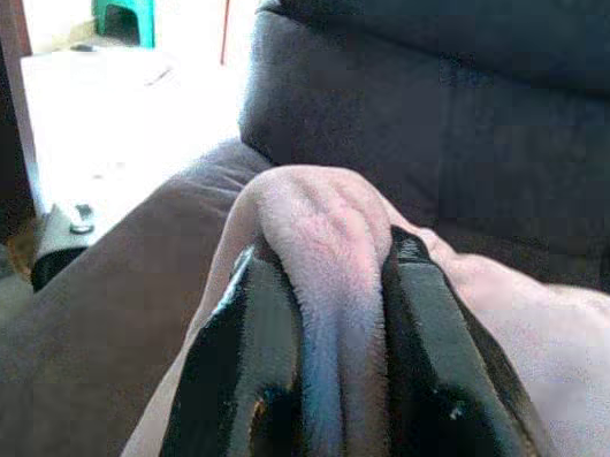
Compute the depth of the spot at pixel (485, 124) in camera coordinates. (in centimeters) 55.2
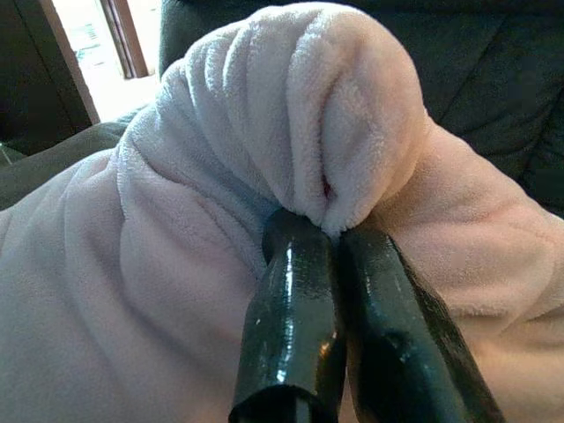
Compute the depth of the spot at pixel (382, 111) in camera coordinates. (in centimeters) 7.6
